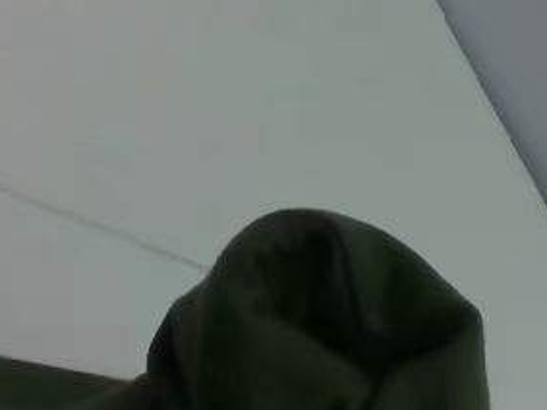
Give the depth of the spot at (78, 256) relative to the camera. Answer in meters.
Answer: 0.376m
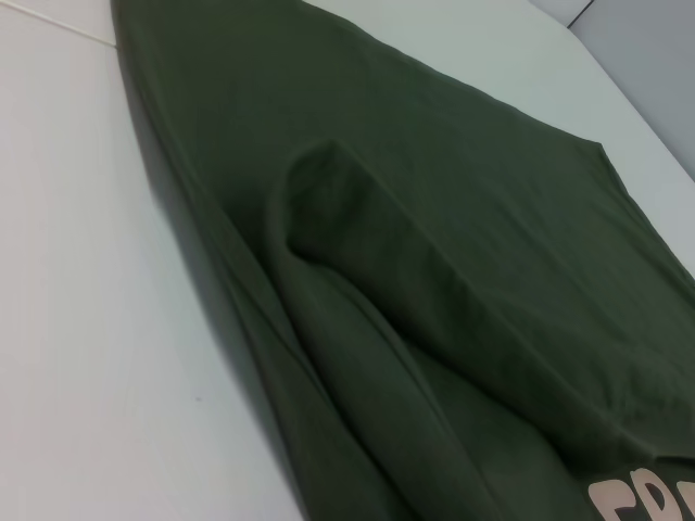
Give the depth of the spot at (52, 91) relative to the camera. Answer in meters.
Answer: 0.257m
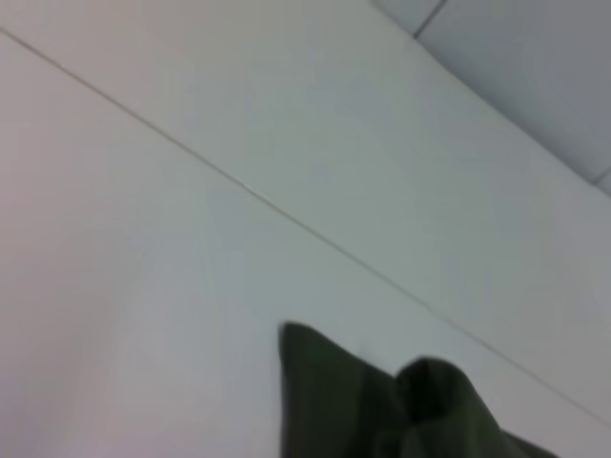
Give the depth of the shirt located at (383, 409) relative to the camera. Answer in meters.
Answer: 0.287m
